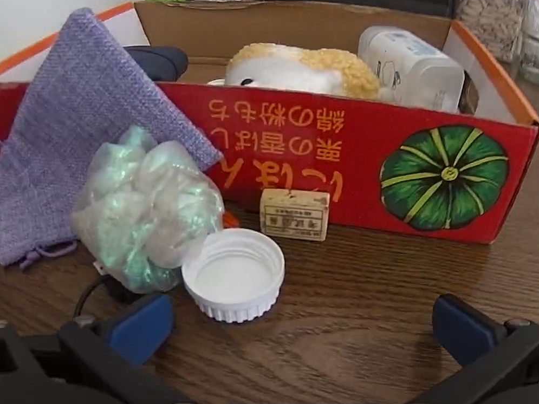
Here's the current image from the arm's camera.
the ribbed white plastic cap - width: 4.0 cm.
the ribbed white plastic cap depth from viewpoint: 15.4 cm.
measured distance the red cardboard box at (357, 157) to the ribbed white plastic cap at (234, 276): 7.4 cm.
